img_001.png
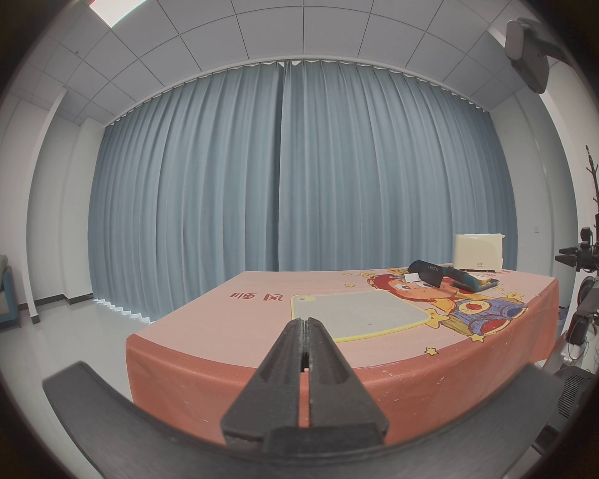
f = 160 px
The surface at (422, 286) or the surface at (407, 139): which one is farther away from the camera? The surface at (407, 139).
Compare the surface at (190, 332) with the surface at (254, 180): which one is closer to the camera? The surface at (190, 332).
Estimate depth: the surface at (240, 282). 53.0 centimetres.
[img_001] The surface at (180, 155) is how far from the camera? 123.7 centimetres.
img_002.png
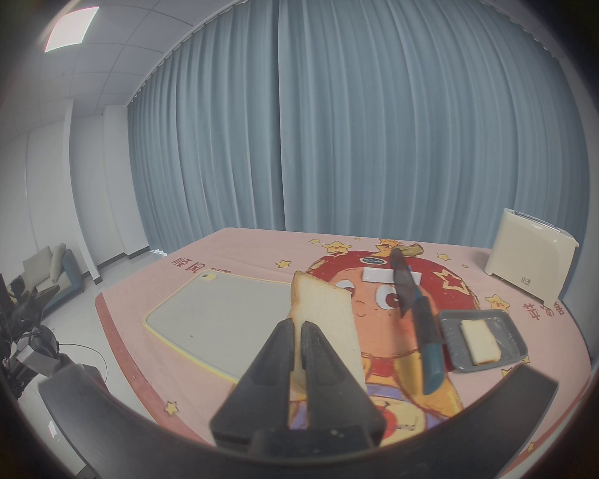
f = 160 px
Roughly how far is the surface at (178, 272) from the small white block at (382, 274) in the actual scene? 48.7 centimetres.
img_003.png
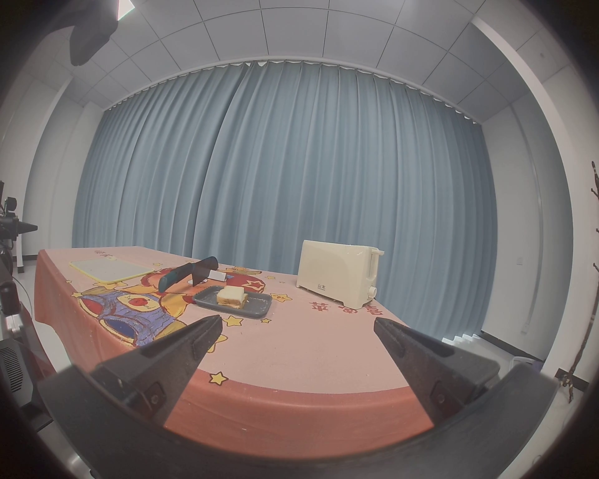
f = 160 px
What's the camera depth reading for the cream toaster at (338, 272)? 41.0 centimetres.
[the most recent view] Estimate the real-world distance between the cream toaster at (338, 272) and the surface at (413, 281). 117.7 centimetres.
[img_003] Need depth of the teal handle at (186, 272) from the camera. 31.5 centimetres.
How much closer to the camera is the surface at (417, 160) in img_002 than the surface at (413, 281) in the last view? 46.7 centimetres.
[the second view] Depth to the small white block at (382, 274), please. 29.1 centimetres.
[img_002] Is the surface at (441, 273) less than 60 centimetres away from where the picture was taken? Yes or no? Yes.
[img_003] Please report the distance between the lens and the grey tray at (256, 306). 32.5 centimetres.
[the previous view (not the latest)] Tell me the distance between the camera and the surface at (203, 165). 128.5 centimetres.
